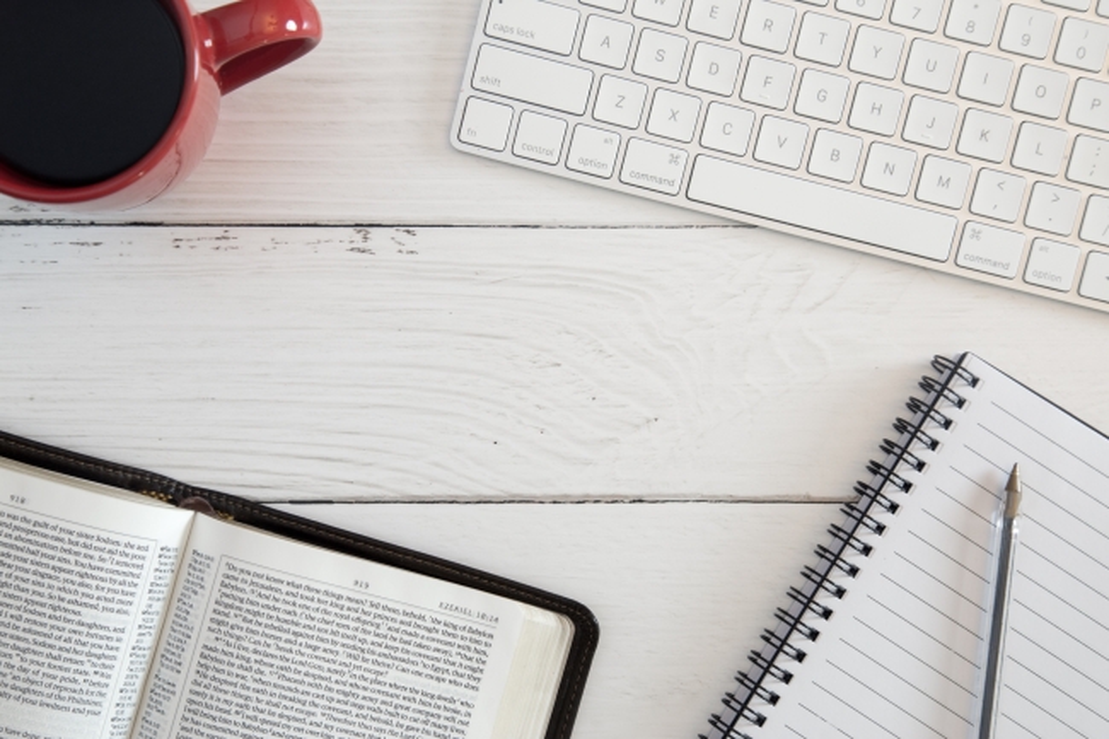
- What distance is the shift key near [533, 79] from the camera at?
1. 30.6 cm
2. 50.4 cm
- 2
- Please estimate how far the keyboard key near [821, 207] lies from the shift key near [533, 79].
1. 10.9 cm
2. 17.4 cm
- 1
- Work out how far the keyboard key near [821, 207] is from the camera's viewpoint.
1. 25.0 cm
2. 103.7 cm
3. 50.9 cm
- 3
